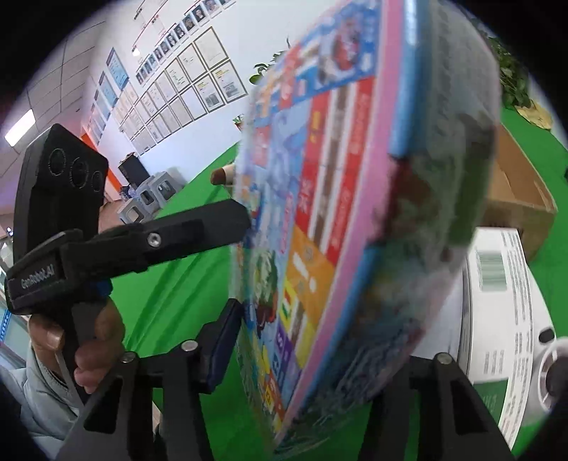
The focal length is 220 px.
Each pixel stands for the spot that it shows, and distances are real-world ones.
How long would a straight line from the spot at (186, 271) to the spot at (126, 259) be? approximately 10 inches
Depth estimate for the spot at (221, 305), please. approximately 9 inches
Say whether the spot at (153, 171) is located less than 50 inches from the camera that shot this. nope
